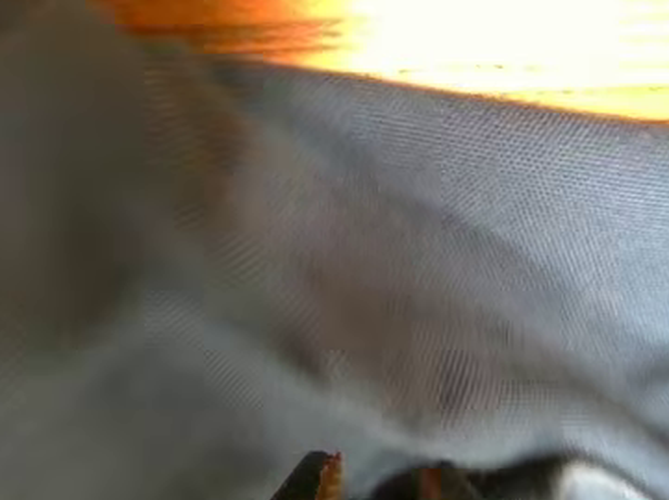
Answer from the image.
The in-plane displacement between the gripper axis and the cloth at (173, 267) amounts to 44 mm left and 16 mm up.
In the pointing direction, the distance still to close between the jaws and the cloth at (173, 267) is 45 mm.
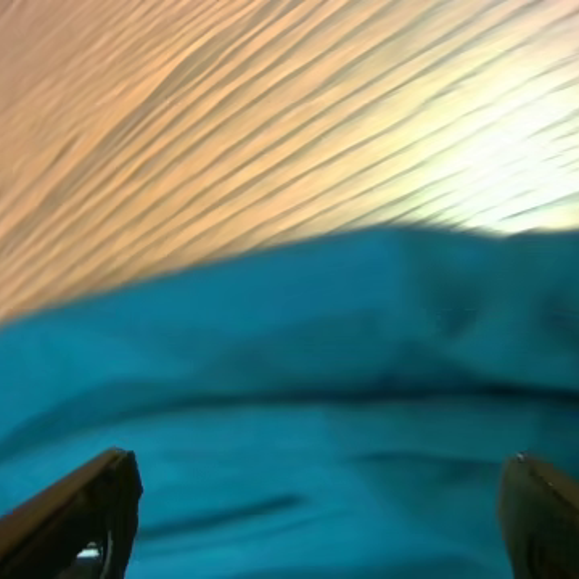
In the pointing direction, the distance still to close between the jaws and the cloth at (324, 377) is 109 mm.
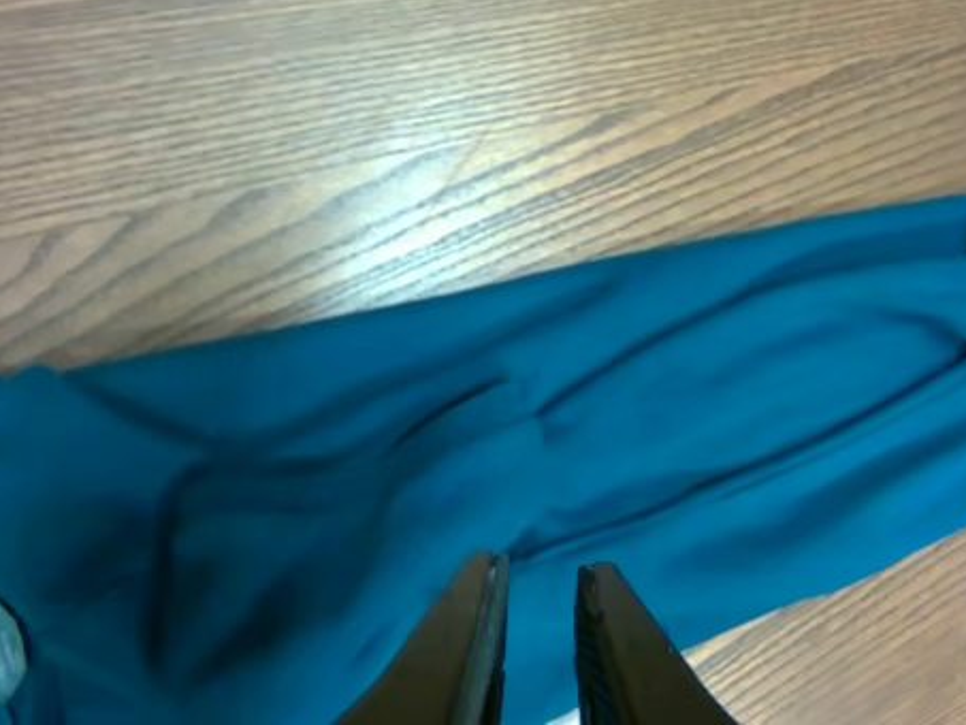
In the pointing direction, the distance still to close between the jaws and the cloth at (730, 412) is 256 mm.
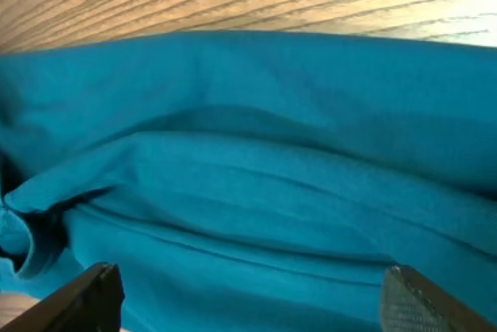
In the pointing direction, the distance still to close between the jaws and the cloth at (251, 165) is 134 mm.
